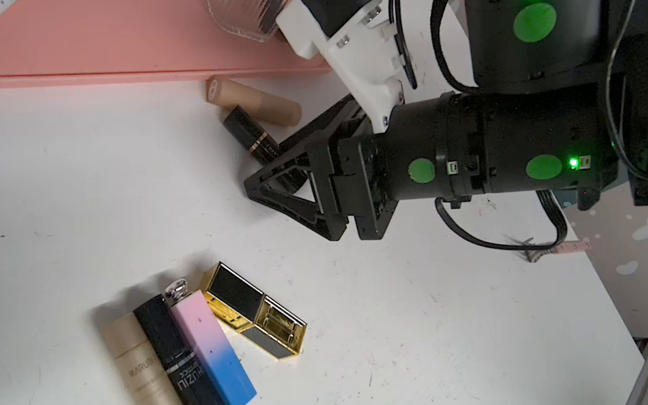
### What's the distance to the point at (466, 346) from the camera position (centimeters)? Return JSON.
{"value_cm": 43.1}

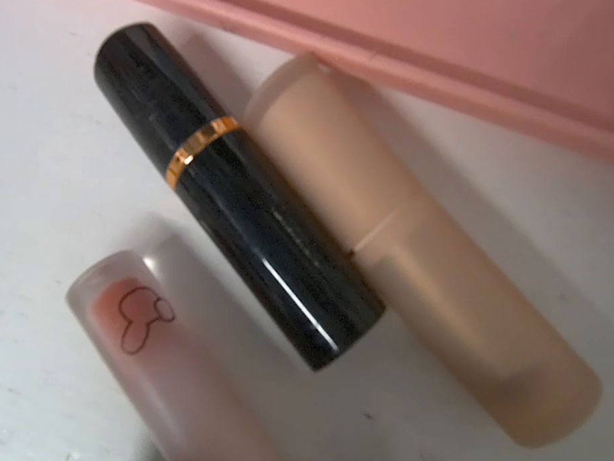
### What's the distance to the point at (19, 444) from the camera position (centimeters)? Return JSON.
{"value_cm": 9.6}

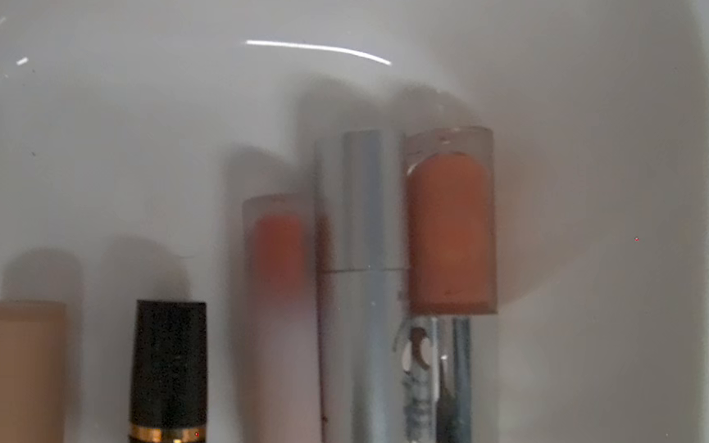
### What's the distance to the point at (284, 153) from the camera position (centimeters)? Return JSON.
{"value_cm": 15.5}

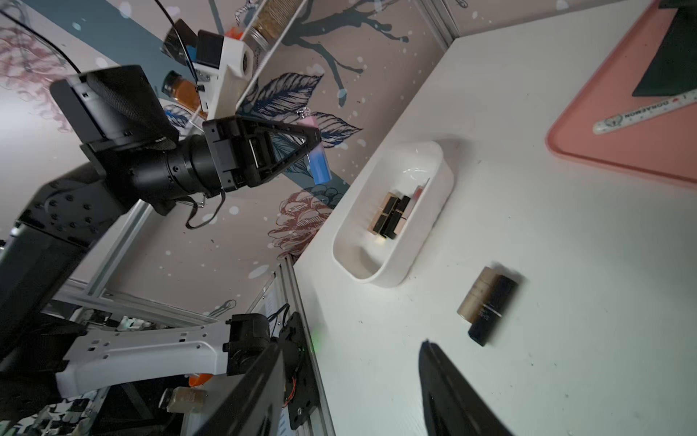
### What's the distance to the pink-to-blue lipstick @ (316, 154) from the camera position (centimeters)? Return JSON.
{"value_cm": 27.9}

